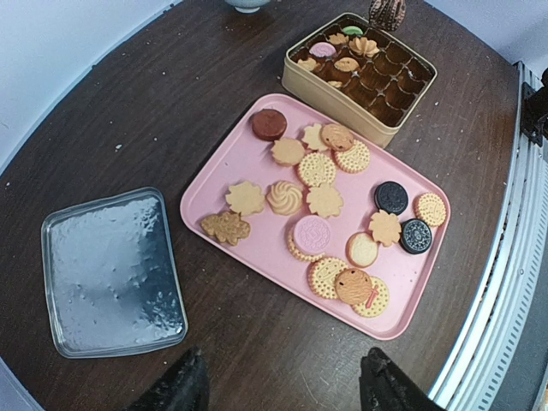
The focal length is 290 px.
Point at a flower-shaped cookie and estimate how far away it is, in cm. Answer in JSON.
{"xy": [385, 227], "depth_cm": 33.3}
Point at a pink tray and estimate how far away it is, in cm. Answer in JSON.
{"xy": [242, 158], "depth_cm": 35.1}
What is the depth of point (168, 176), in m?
0.340
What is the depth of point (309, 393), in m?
0.283
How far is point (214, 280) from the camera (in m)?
0.311
